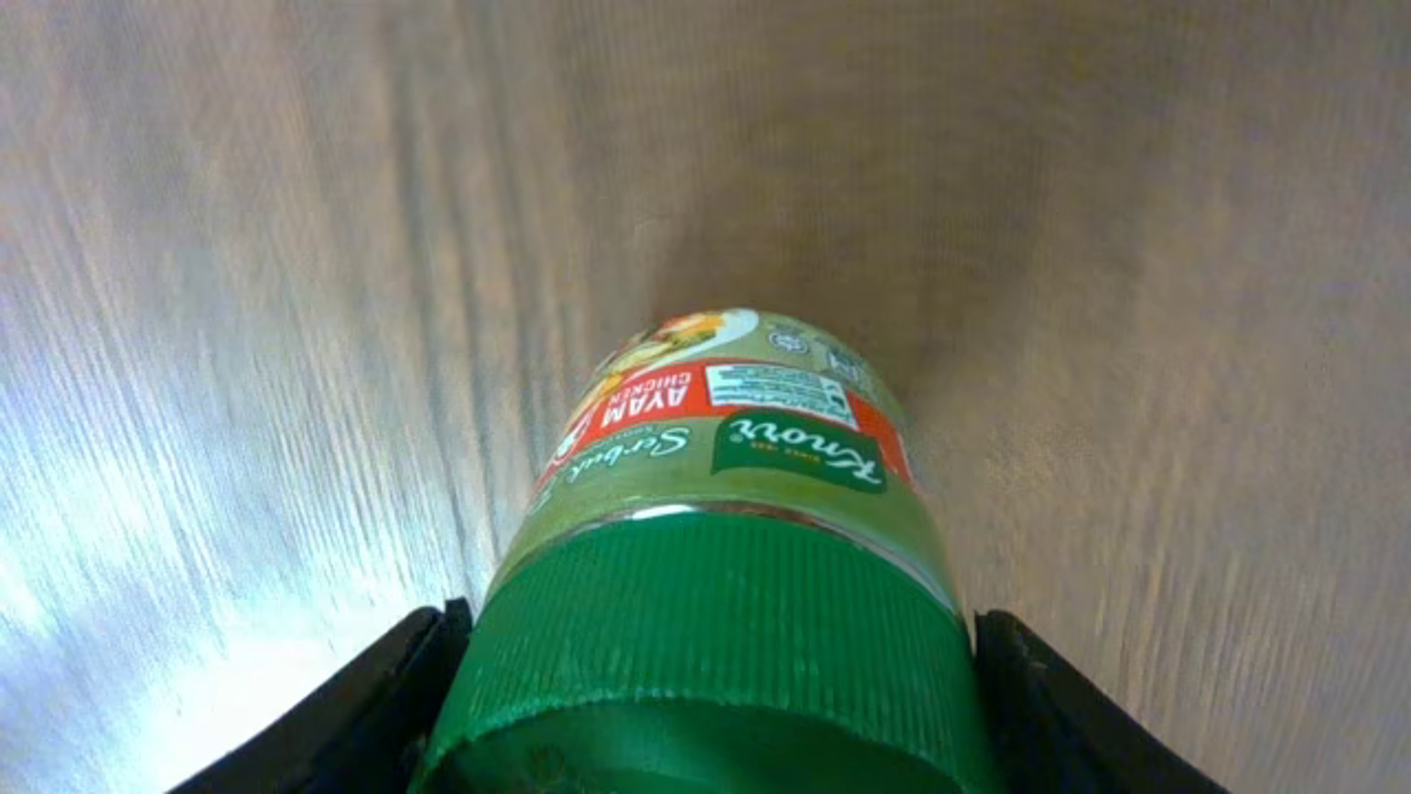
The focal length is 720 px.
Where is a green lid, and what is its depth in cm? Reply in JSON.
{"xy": [713, 653], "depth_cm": 6.2}
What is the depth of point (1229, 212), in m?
0.16
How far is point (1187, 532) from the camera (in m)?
0.18
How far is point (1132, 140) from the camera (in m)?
0.15
